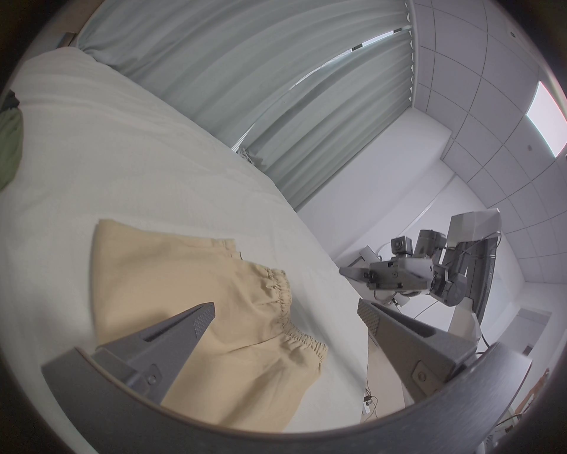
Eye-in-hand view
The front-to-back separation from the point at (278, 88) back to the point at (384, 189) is 0.96 metres.
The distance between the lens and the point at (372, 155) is 1.87 metres.
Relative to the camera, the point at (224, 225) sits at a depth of 0.31 metres.
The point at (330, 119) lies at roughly 1.30 metres from the camera.
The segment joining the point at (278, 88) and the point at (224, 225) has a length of 1.17 metres.
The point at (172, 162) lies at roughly 0.30 metres from the camera.
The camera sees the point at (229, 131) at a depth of 1.01 metres.
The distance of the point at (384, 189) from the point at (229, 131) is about 1.98 metres.
